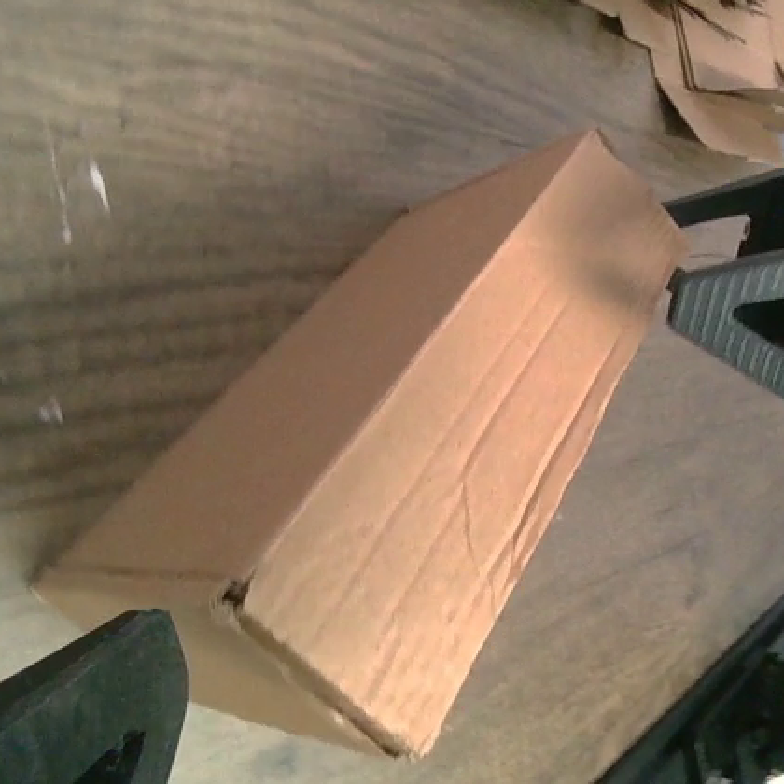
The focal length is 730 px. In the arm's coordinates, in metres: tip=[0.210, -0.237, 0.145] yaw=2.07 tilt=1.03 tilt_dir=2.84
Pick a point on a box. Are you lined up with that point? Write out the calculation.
Box: at (338, 527)
Spot straight below the gripper: (292, 624)
Error right in the image: about 0.010 m
Error up in the image: about 0.016 m
Image right, in the arm's axes = (cos(yaw), sin(yaw)) = (cos(2.07), sin(2.07)) = (-0.479, 0.878)
Image up, in the arm's axes = (-sin(yaw), cos(yaw)) = (-0.878, -0.479)
Move = error right * image right + error up * image up = 0.010 * (-0.479, 0.878) + 0.016 * (-0.878, -0.479) = (-0.019, 0.001) m
New position = tip + move = (0.210, -0.237) + (-0.019, 0.001) = (0.191, -0.236) m
Length of the move = sqrt((-0.019)^2 + 0.001^2) = 0.019 m
Lined up (within 0.02 m)? 0.019 < 0.02, so yes
